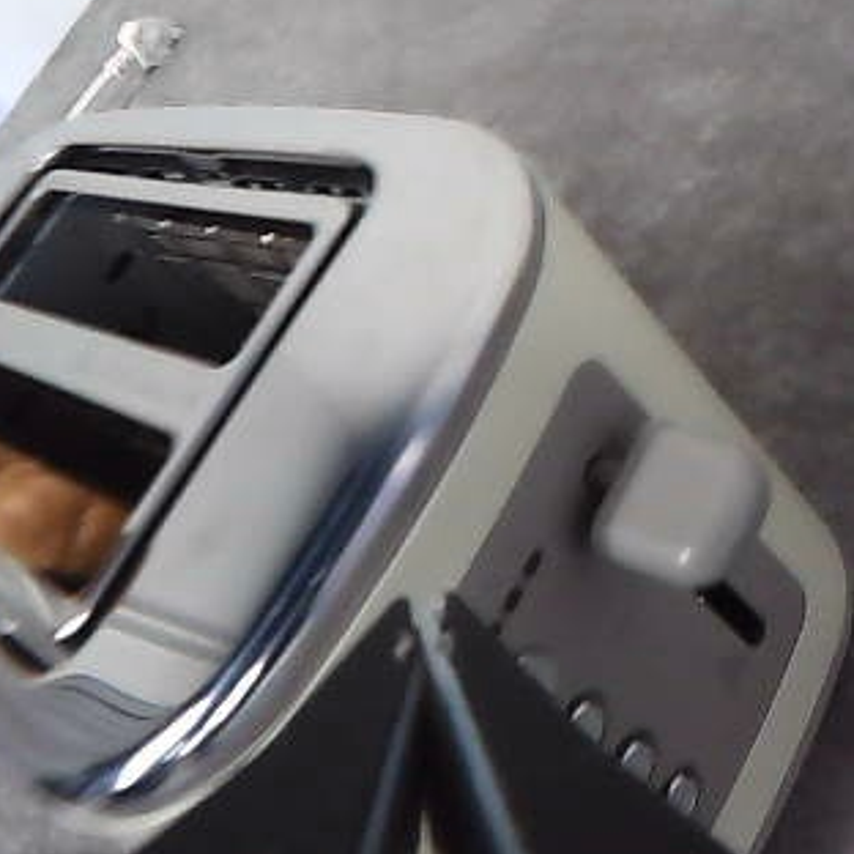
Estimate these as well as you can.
<question>If I'm looking through this camera, how far away is the button seen at (x=671, y=507)?</question>
<answer>8.7 inches.</answer>
<question>How wide does the hand have to open to take the button seen at (x=671, y=507)?</question>
<answer>1.0 inches.</answer>
